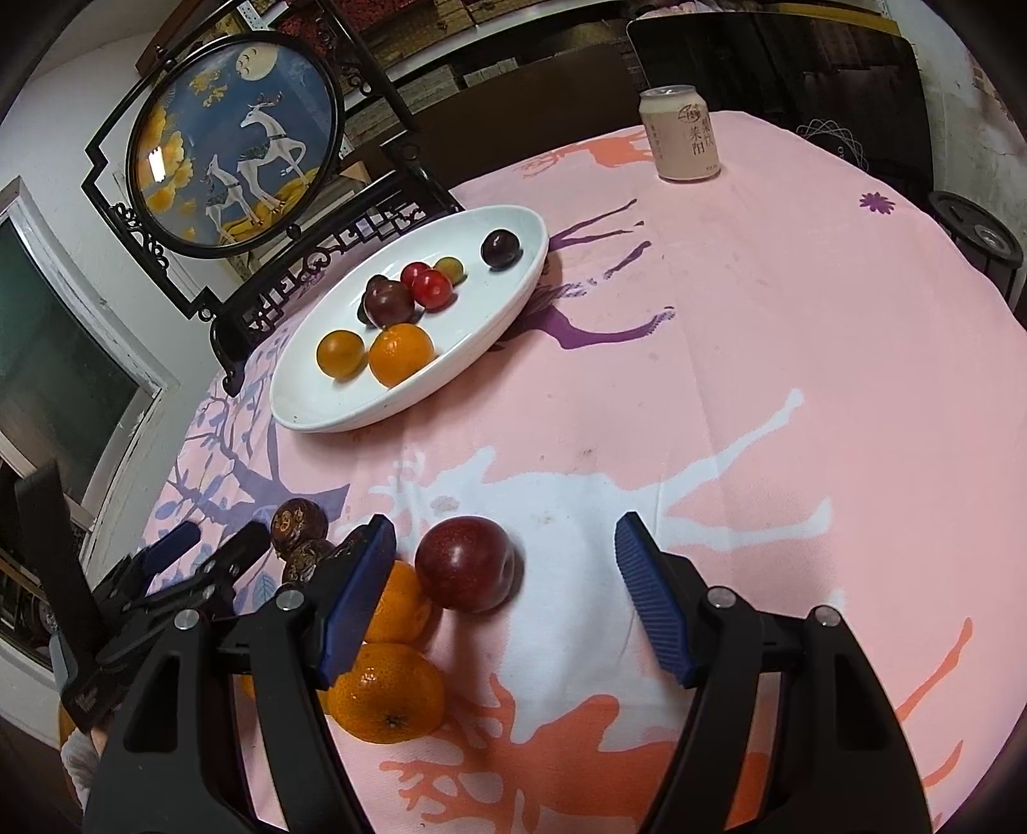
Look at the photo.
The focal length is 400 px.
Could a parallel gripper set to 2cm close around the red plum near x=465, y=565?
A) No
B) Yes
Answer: A) No
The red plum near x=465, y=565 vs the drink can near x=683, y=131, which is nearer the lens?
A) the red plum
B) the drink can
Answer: A) the red plum
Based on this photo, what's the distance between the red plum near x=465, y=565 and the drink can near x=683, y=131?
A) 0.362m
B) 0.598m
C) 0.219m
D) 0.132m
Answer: A) 0.362m
